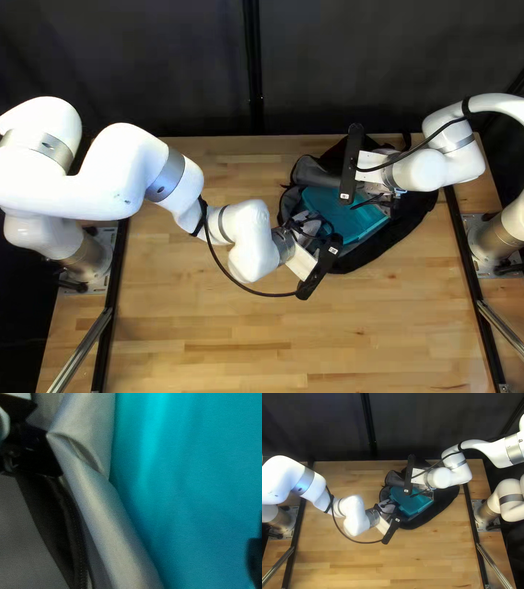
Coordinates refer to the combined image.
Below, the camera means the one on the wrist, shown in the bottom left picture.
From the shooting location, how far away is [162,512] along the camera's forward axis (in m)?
0.24

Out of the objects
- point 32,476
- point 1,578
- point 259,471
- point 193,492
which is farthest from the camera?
point 1,578

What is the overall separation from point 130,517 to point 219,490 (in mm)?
78

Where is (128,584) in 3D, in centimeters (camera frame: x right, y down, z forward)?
(-0.1, 5.5, 22.3)

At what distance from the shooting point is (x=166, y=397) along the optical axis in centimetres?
21.7

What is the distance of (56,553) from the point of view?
0.772 feet

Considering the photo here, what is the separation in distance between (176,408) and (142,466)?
0.157ft

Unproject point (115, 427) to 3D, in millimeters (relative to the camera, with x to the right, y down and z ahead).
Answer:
(-10, -42, 254)

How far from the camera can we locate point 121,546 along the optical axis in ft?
0.73

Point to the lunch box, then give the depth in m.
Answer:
(229,443), 0.190 m

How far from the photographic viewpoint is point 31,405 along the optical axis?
0.654 ft

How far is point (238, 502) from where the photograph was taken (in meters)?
0.19

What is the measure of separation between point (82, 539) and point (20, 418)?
0.08 meters

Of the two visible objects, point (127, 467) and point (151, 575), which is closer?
point (151, 575)

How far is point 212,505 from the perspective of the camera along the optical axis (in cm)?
20.7

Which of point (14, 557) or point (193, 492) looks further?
point (14, 557)

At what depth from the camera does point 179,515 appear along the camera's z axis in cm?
22.8

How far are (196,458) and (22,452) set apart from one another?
0.332 feet
